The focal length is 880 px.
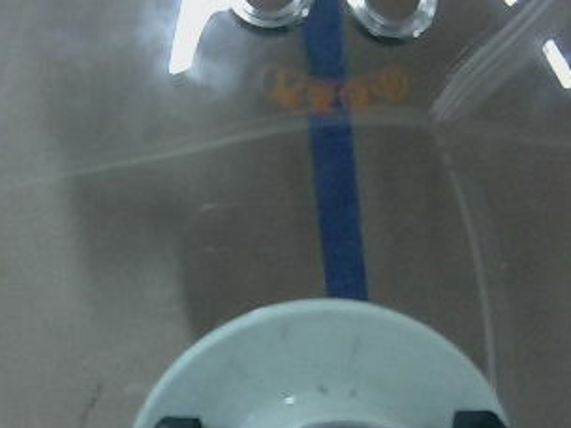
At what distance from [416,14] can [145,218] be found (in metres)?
0.079

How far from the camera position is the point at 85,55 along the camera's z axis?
200 millimetres

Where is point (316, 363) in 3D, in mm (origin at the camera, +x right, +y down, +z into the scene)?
(5, 23, 135)

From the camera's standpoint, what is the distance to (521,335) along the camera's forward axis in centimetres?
22.8

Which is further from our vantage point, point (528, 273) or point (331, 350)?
point (528, 273)

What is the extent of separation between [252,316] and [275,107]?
78 millimetres

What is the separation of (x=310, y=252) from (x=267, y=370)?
85 millimetres

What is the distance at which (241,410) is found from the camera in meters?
0.136

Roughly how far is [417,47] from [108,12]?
0.235 feet

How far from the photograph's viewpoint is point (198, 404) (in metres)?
0.140

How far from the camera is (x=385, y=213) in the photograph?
0.220 meters

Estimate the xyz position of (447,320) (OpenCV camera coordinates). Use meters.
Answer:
(0.042, 0.027, 0.226)

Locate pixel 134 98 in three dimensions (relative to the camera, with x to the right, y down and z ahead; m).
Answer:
(-0.035, -0.027, 0.203)

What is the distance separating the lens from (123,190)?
207mm

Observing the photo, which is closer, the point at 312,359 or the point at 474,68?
the point at 312,359

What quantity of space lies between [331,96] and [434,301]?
0.059 meters

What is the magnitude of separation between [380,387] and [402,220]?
89 mm

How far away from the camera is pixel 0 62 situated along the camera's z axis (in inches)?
7.91

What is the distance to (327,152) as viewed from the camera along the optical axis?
0.698 feet

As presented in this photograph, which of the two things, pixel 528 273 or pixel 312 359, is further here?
pixel 528 273

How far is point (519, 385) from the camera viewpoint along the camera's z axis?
229 mm
